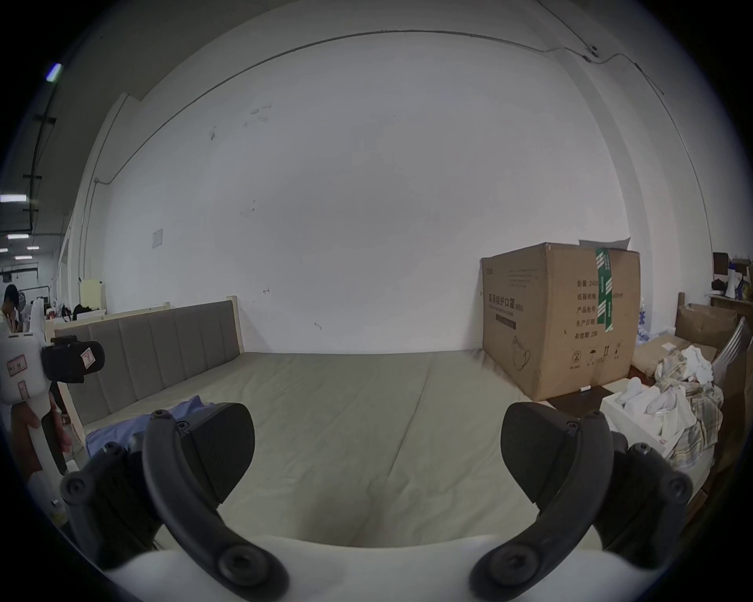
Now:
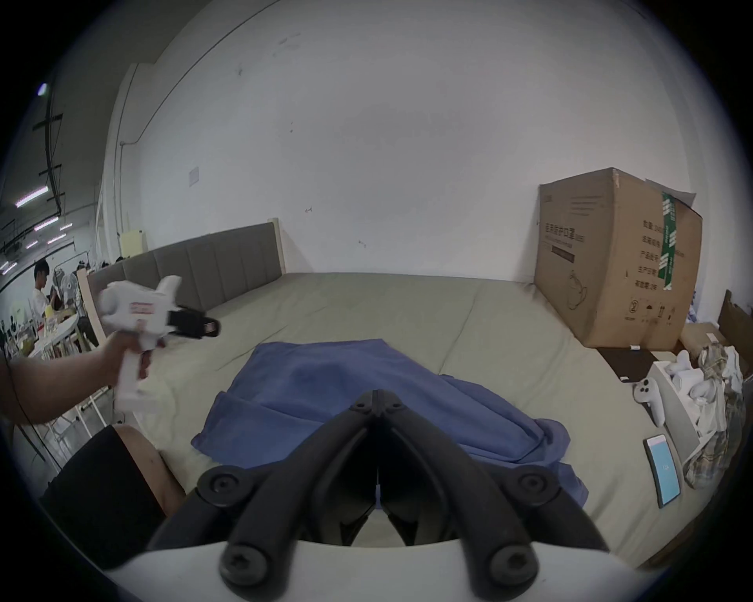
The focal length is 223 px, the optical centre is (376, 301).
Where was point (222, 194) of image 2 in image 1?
[183, 263]
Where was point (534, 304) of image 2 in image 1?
[483, 371]
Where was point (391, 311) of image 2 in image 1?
[349, 394]
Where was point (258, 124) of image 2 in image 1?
[222, 197]
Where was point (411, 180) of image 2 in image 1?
[362, 264]
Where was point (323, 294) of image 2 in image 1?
[283, 378]
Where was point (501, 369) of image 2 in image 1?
[456, 439]
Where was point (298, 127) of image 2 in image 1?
[260, 206]
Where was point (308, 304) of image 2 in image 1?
[269, 388]
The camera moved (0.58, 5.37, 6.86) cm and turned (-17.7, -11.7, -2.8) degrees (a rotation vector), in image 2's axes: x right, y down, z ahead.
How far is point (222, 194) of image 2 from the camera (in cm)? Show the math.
In image 1: (183, 263)
Lens distortion: too large to triangulate
Depth by eye ≈ 139.3 cm
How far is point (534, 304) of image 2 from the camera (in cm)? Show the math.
In image 1: (483, 371)
Lens distortion: too large to triangulate
Depth by eye ≈ 71.9 cm
